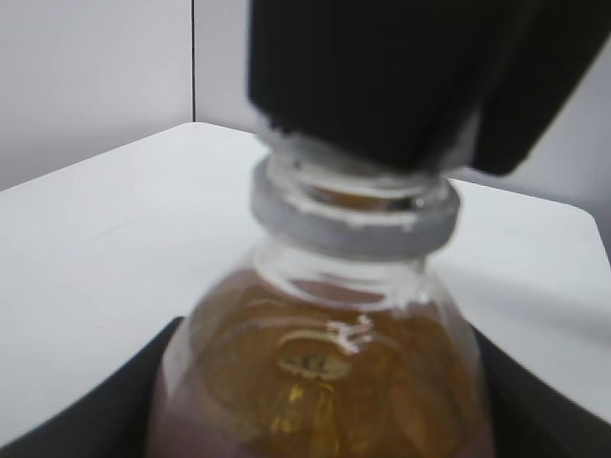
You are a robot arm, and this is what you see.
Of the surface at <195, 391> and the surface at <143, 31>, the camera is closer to the surface at <195, 391>.
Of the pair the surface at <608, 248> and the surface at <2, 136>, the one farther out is the surface at <608, 248>.
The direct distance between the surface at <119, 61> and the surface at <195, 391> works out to 59 centimetres.
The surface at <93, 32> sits 57 centimetres from the camera.
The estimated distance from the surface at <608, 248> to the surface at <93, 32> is 70 centimetres.
